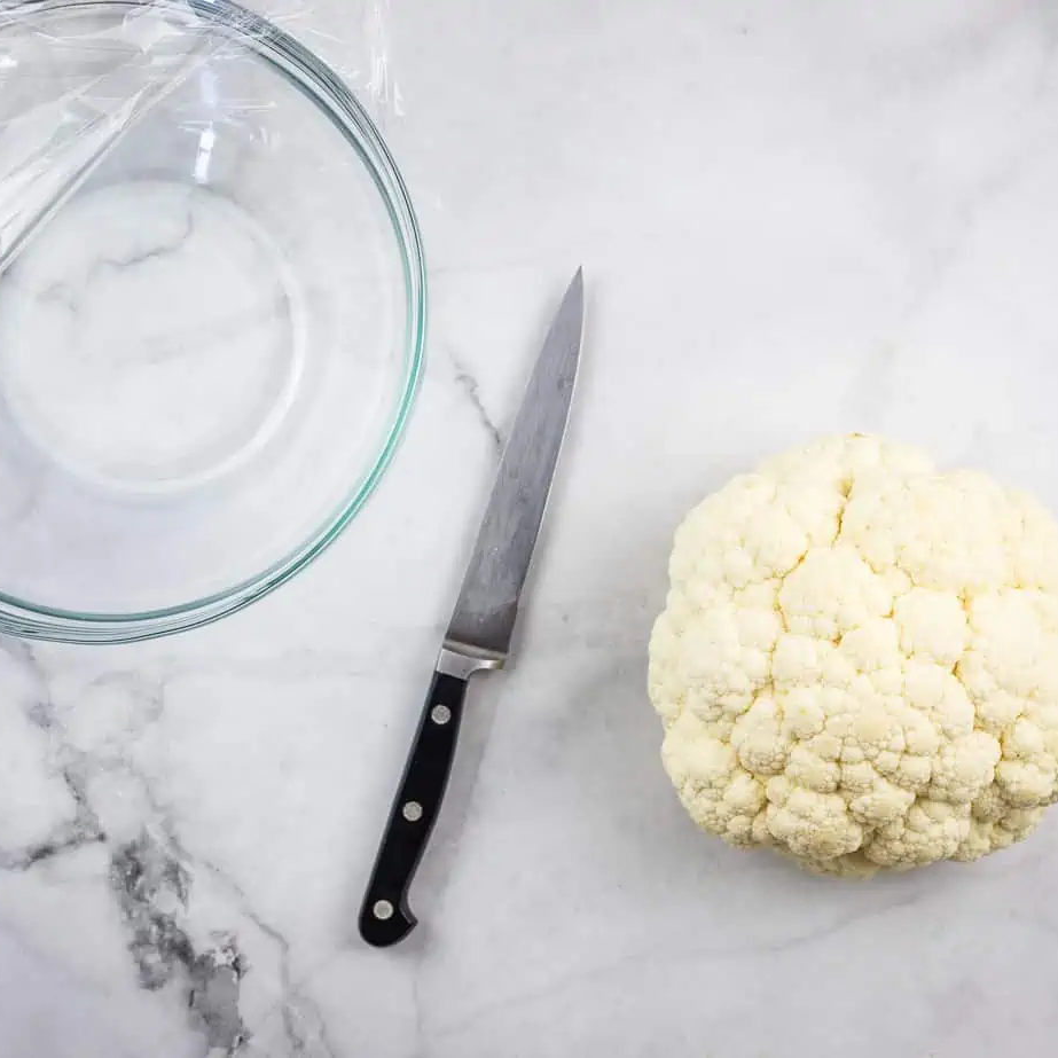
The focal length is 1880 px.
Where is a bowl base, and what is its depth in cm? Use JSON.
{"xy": [149, 337], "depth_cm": 71.5}
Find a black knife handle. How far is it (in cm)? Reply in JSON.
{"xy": [414, 813], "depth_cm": 71.2}
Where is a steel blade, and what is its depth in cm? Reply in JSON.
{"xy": [520, 492], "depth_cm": 71.7}
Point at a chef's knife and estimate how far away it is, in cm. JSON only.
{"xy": [475, 620], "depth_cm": 71.4}
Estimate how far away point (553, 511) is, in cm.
73.3
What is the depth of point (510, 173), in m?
0.732
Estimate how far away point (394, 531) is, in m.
0.731
